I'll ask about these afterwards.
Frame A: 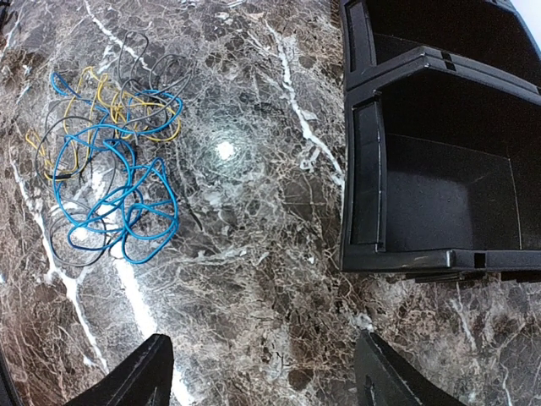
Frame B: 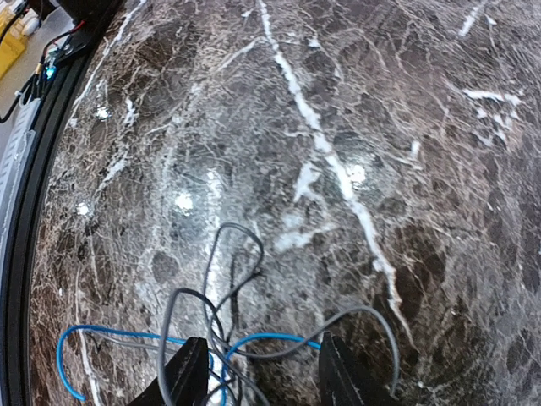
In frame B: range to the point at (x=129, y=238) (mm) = 150
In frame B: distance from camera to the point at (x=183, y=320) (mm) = 126
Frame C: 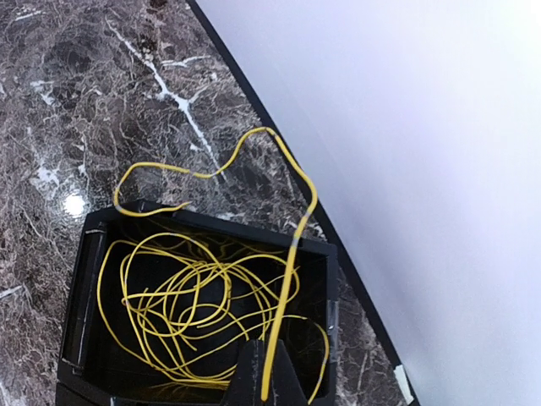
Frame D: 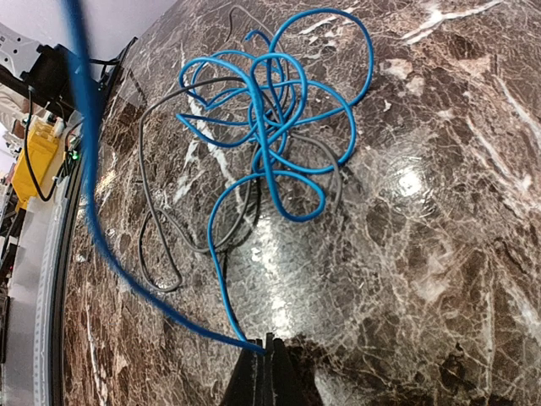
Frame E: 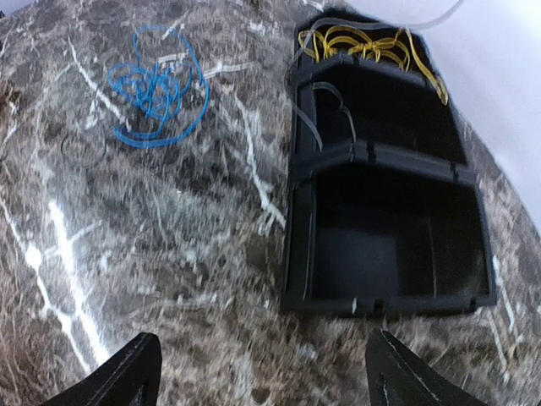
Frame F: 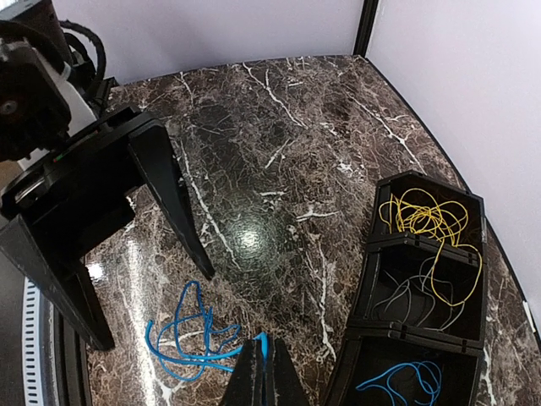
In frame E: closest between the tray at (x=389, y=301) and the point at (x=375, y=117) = tray at (x=389, y=301)
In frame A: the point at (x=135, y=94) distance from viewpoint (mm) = 223
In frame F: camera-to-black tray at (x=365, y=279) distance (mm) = 354
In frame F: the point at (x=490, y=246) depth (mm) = 413
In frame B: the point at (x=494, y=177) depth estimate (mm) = 107
